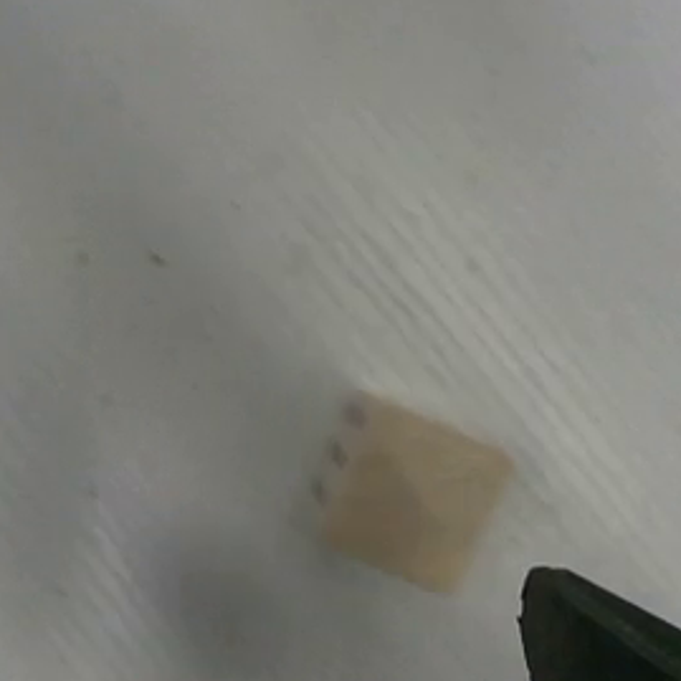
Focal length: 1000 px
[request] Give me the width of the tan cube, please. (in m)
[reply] 0.038
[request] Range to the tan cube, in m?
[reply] 0.212
